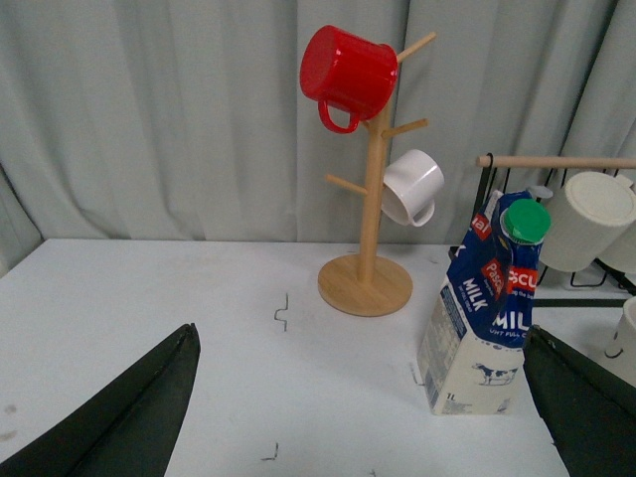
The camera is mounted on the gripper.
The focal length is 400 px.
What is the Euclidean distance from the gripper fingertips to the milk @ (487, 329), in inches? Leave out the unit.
8.9
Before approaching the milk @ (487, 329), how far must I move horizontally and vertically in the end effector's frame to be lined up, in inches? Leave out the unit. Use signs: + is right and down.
[4.6, 5.1]
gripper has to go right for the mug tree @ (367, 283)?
yes
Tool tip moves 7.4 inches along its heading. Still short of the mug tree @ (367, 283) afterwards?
yes
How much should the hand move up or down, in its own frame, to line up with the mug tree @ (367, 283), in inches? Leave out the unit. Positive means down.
9.1
